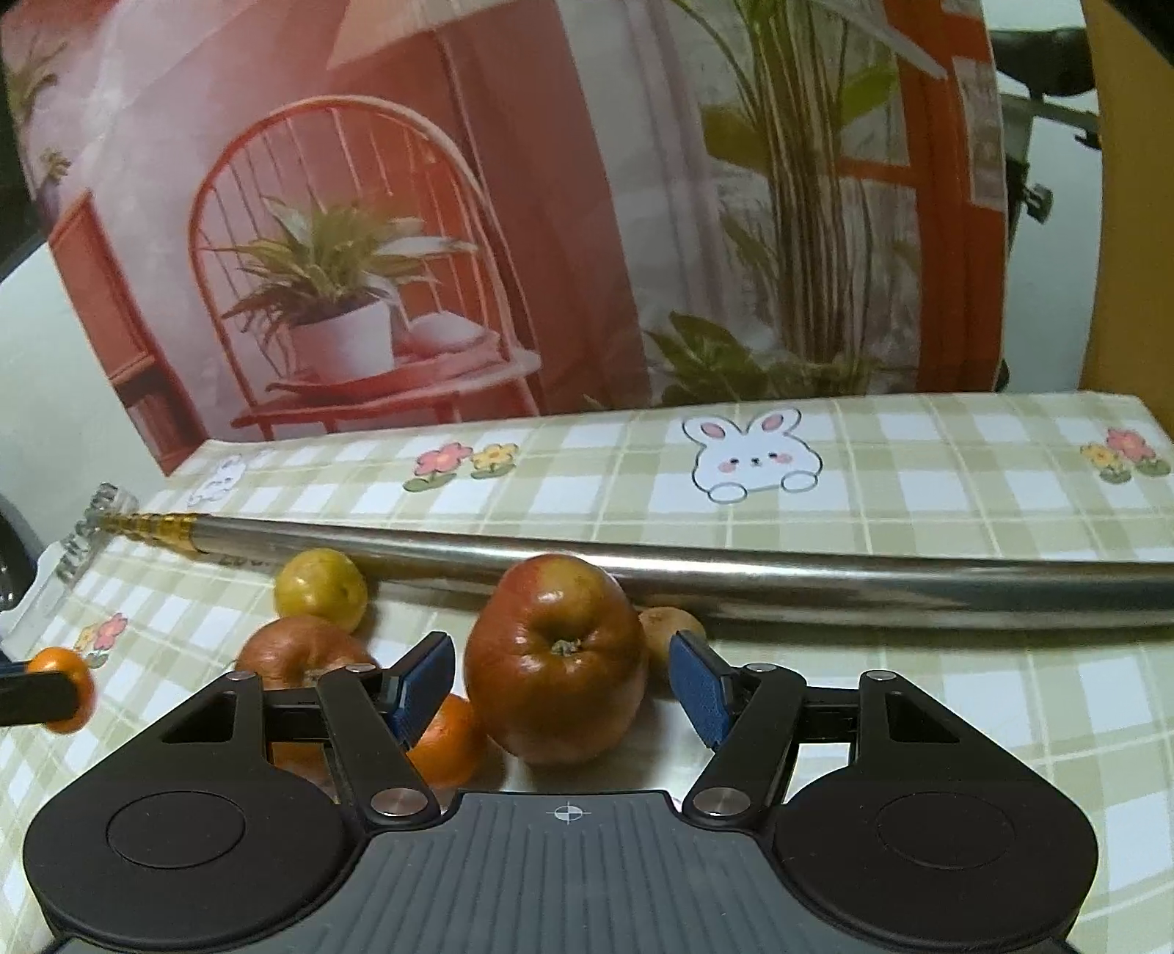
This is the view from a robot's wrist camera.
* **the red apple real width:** 0.059 m
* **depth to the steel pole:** 0.195 m
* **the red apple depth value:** 0.157 m
